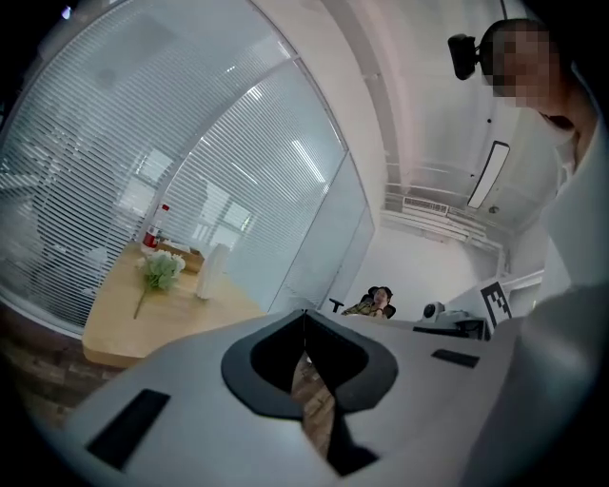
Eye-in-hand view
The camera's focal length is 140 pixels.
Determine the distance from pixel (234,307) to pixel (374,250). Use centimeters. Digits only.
319.9
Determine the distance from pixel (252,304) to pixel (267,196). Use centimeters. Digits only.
68.8
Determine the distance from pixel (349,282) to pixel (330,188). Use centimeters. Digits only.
199.3
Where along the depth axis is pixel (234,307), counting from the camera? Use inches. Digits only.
20.0
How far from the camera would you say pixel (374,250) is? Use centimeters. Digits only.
309.6
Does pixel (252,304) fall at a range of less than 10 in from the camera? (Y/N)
N.
